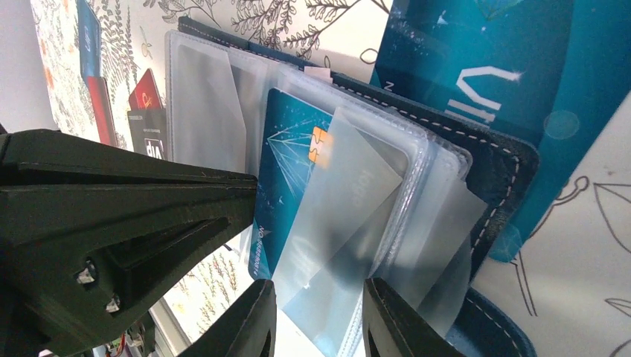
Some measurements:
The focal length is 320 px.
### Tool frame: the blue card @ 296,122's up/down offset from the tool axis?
5 centimetres up.

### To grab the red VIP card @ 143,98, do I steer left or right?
Left.

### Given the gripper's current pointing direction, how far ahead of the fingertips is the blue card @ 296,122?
3 centimetres.

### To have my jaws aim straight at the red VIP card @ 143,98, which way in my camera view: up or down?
Up.

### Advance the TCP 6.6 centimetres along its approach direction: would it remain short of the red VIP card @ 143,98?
Yes.

